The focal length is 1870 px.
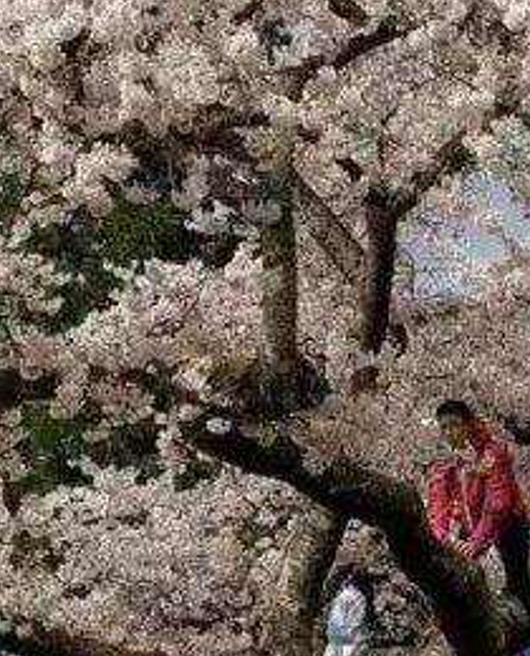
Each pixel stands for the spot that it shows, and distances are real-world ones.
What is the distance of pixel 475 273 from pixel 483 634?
444 cm

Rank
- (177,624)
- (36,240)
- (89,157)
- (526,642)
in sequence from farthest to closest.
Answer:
(36,240) → (177,624) → (526,642) → (89,157)

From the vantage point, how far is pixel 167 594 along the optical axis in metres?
13.7

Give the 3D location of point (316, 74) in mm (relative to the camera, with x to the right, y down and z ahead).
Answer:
(279, -1366, 10087)

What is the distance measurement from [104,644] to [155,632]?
2.67 m

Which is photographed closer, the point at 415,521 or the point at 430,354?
the point at 415,521

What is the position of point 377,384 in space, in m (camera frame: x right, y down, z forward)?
(0.66, 0.33, 10.98)

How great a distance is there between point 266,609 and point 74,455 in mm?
6735

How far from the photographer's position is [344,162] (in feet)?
36.2

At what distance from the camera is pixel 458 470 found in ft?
34.3

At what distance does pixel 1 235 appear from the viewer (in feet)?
32.5

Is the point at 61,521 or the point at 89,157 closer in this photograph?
the point at 89,157

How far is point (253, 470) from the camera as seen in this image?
360 inches

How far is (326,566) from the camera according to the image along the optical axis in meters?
11.8

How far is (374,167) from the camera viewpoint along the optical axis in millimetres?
10543

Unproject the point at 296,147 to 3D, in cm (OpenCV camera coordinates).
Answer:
(16, -93, 964)

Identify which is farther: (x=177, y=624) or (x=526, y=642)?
(x=177, y=624)

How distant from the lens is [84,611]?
43.7 feet

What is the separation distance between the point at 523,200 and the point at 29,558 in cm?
446

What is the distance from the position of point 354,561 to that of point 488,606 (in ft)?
13.2

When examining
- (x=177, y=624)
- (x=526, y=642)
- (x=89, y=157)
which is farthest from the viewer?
(x=177, y=624)

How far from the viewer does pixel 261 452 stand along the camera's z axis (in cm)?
890

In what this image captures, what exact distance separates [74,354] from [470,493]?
2.39 m
